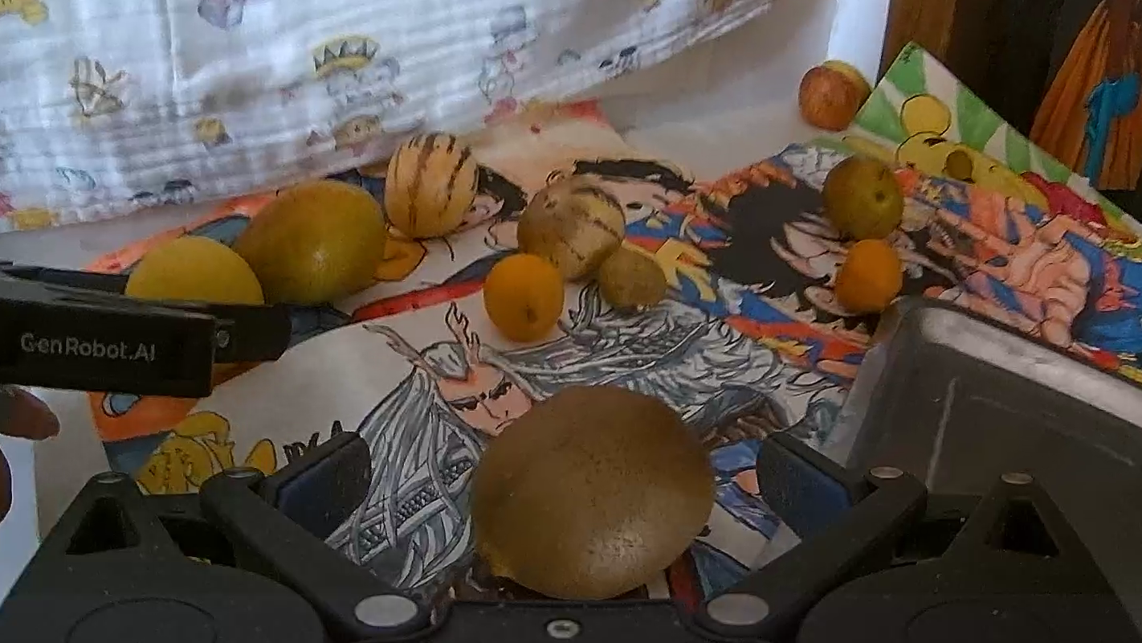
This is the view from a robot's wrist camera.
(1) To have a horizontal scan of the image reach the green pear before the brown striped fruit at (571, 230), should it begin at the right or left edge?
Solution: right
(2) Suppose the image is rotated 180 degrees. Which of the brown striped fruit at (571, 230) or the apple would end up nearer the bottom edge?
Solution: the apple
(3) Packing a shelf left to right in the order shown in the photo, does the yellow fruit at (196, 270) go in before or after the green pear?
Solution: before
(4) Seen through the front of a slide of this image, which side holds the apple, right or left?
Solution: right
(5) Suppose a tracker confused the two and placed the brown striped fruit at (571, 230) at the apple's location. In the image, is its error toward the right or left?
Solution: right
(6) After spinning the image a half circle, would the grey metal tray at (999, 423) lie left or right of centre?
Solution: left
